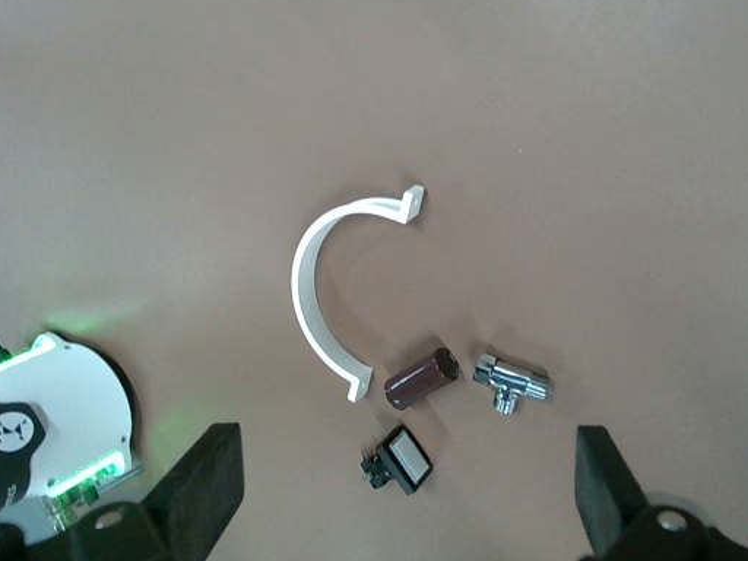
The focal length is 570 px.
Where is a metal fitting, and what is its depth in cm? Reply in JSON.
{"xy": [516, 382], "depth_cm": 44.0}
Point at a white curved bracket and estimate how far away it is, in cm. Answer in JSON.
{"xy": [402, 211], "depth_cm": 43.6}
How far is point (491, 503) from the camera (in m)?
0.493
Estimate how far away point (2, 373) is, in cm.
60.4
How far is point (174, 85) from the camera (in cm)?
52.2
